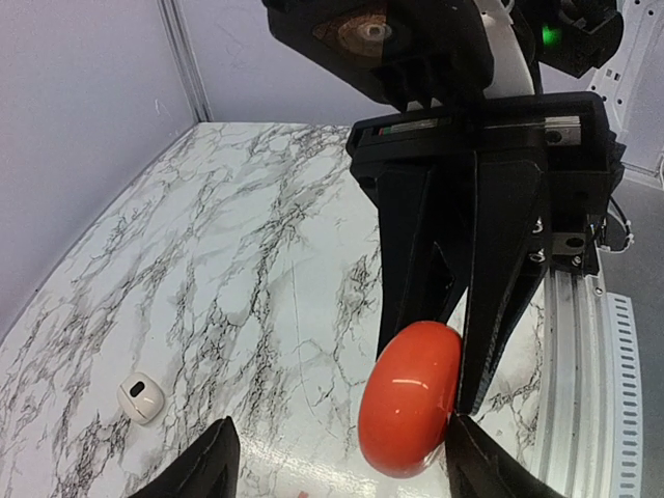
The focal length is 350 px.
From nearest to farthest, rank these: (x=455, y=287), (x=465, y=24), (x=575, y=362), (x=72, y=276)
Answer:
(x=465, y=24) → (x=455, y=287) → (x=575, y=362) → (x=72, y=276)

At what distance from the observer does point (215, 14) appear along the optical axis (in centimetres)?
57.1

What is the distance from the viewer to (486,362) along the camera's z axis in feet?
0.300

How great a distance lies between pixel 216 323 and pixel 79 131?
1.512ft

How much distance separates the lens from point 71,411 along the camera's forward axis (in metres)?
0.299

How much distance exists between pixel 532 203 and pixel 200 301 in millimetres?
379

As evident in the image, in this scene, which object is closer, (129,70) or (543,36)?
(543,36)

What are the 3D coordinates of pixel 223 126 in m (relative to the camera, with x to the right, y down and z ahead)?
(-0.249, -0.282, 0.698)

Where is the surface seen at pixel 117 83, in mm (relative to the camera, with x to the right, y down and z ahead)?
(-429, -336, 532)

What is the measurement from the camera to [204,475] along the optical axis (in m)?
0.068

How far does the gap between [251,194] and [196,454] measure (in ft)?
1.560

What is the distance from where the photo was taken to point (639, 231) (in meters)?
0.386

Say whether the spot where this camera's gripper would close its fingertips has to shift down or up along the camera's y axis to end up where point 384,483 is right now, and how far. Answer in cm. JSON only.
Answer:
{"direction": "down", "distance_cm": 13.3}

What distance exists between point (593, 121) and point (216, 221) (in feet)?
1.550

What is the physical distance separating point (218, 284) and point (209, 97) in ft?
1.832

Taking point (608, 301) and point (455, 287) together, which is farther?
point (608, 301)

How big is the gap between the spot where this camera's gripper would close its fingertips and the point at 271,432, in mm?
226

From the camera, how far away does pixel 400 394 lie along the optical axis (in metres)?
0.085

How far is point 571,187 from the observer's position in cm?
10.4

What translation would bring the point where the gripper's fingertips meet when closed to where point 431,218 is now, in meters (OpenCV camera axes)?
(0.030, -0.066, 0.020)

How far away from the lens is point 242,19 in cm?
56.8

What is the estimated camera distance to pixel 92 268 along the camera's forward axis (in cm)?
45.1

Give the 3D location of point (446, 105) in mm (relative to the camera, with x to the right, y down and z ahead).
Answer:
(40, -55, 116)

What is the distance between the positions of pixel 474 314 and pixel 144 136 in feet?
2.471

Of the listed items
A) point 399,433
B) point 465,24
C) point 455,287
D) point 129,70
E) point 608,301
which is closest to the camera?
point 465,24

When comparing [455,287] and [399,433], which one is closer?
[399,433]

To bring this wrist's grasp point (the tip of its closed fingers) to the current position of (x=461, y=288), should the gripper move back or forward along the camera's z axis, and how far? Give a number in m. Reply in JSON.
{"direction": "forward", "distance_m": 0.044}
